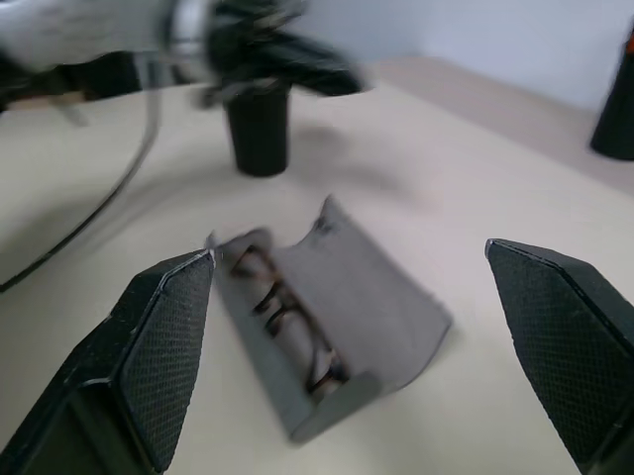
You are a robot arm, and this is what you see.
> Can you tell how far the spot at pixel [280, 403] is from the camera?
Looks like 219 millimeters.
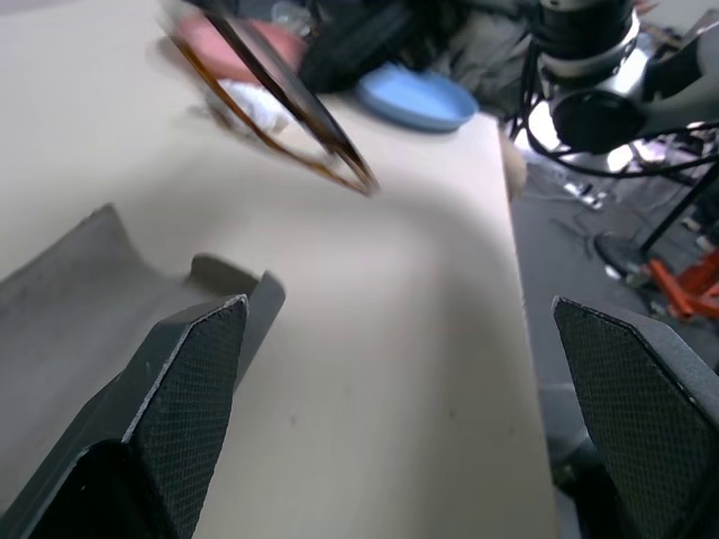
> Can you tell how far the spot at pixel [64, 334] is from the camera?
Looks like 224 millimeters.
